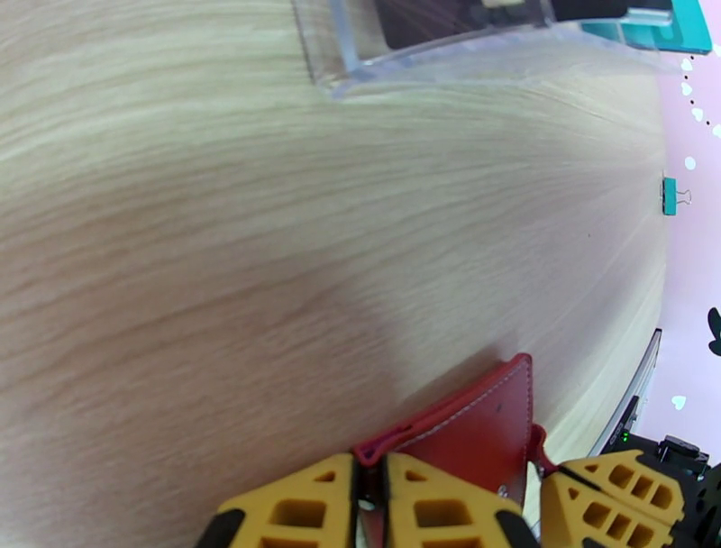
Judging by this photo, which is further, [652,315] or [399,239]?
[652,315]

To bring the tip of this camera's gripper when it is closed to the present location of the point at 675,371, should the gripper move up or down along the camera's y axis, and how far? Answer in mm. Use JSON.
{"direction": "down", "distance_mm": 127}

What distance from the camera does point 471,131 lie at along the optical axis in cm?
10.2

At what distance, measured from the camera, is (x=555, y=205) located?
5.55 inches

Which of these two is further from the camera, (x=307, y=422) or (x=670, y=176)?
(x=670, y=176)

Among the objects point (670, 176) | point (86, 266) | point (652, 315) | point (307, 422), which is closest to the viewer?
point (86, 266)

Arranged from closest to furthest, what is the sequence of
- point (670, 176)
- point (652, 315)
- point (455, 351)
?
point (455, 351) → point (652, 315) → point (670, 176)

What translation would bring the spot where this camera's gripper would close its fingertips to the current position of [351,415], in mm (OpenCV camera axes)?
(-5, -15, 0)

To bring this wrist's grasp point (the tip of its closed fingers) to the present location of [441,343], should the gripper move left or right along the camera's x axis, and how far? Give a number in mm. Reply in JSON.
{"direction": "right", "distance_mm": 20}

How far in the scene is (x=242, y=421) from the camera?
2.86 inches

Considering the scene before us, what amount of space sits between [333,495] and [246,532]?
2.1 centimetres

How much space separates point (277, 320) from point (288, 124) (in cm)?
3.9

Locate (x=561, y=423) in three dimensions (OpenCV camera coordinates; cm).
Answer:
(12.1, 8.6, 19.5)

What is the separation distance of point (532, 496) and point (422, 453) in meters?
0.162

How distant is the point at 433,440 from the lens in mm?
99

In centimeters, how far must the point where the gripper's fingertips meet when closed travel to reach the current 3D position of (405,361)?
3.0

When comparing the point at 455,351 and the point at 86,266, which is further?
the point at 455,351

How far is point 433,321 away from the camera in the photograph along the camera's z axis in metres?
0.103

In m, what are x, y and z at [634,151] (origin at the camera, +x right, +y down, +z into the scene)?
(0.227, -0.108, 0.237)

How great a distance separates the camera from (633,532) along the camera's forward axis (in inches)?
3.28

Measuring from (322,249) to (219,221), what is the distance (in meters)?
0.023

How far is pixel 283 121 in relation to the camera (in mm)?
68

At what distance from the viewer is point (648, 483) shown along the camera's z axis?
0.097 m

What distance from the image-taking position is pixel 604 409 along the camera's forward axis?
0.275 m

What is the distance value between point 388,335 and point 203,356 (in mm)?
46

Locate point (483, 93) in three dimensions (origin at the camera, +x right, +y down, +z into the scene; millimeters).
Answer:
(38, -59, 103)
